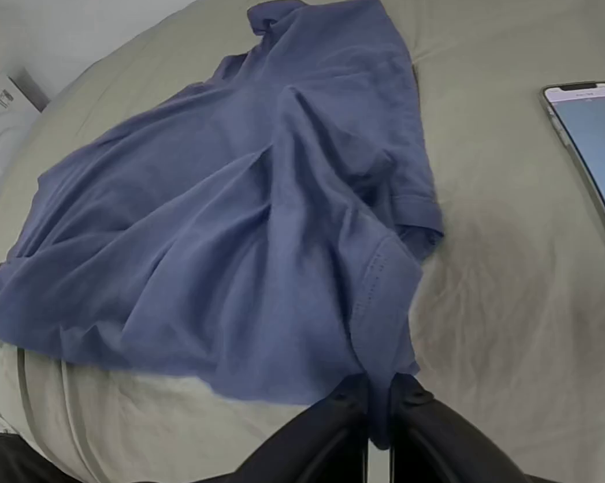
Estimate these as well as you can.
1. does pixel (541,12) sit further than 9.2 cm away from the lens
Yes.
